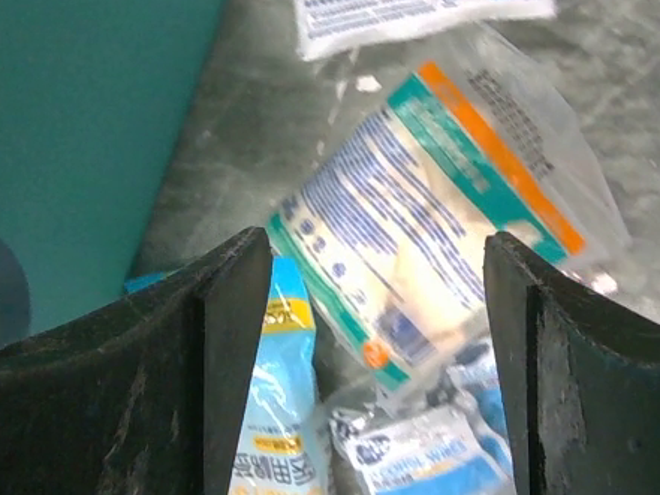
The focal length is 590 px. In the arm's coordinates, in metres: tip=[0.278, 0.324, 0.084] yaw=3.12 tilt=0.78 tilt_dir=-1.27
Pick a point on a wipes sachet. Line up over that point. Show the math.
Wipes sachet: pixel (425, 474)
Spot straight below the gripper: (433, 200)
Offset right in the picture ≈ -0.001 m
Offset up in the picture ≈ -0.102 m
Picture right, in the arm's axes = (cos(yaw), sin(yaw)) = (cos(3.12), sin(3.12)) = (-1.000, 0.022)
Picture up, in the arm's axes = (-sin(yaw), cos(yaw)) = (-0.022, -1.000)
Move = offset right × picture right + offset up × picture up = -0.001 × (-1.000, 0.022) + (-0.102) × (-0.022, -1.000) = (0.003, 0.102) m
Target = tip + move = (0.278, 0.324) + (0.003, 0.102) = (0.281, 0.426) m
Length of the move = √(0.003² + 0.102²) = 0.102 m
Lined up before moving (within 0.02 m)? 0.102 ≥ 0.02, so no
